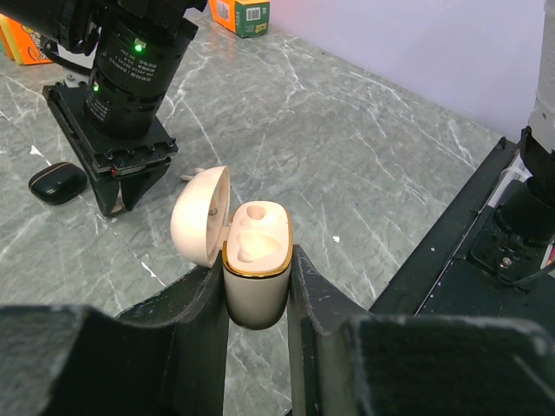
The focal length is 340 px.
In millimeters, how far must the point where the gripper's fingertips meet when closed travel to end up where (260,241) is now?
30

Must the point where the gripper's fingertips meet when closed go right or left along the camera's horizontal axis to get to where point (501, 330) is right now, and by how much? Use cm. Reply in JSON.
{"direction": "right", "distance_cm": 2.8}

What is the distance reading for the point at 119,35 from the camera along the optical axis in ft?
0.73

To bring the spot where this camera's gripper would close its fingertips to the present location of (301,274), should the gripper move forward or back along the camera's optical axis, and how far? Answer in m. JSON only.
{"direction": "back", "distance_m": 0.043}

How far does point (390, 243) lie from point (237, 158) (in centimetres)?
22.6

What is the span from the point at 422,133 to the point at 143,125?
457 mm

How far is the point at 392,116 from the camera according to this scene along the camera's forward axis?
0.59 m

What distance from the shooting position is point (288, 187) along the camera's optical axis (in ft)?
1.42

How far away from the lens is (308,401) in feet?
0.22

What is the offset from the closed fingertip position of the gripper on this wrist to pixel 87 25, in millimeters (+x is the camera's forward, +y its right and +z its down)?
(76, -121, -141)

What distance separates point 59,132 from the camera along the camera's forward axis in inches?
17.69

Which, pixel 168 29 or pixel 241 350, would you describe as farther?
pixel 241 350

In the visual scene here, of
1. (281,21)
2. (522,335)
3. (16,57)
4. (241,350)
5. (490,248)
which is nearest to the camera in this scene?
(522,335)

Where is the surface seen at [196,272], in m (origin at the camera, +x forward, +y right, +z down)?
(0.107, -0.025, 0.020)

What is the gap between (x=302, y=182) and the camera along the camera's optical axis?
0.44m

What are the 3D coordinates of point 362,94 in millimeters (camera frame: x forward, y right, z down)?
(634, 161, -216)

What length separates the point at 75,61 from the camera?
30.5 cm

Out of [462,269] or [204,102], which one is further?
[204,102]

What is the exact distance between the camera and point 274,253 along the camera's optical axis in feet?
0.37

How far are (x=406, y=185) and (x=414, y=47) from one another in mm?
362

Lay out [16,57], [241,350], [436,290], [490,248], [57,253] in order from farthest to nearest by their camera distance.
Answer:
[16,57], [490,248], [436,290], [57,253], [241,350]

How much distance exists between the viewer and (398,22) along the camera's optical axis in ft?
2.17

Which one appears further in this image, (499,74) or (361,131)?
(499,74)

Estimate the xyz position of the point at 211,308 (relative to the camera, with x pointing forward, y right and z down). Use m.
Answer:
(0.088, -0.017, 0.025)

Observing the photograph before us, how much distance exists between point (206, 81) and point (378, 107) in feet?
1.01

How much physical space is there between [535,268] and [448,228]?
0.10 metres

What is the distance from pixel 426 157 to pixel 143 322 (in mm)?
532
